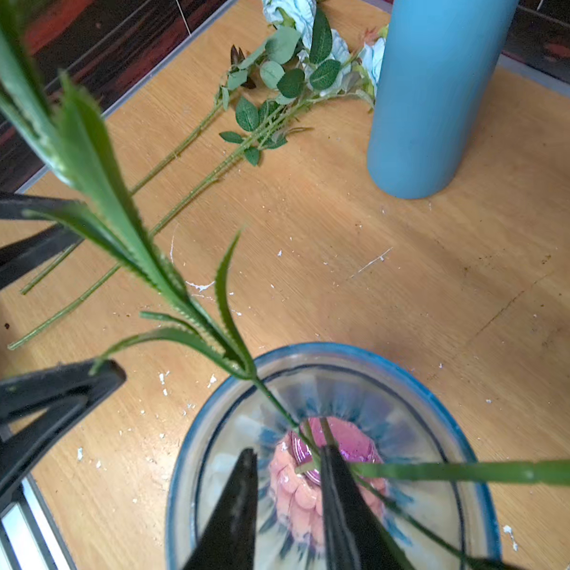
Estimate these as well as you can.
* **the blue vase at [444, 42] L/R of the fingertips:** right
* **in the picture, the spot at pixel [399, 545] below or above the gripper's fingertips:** below
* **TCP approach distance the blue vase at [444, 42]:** 21 cm
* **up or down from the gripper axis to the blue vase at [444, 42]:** up
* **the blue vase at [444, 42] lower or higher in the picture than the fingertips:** higher
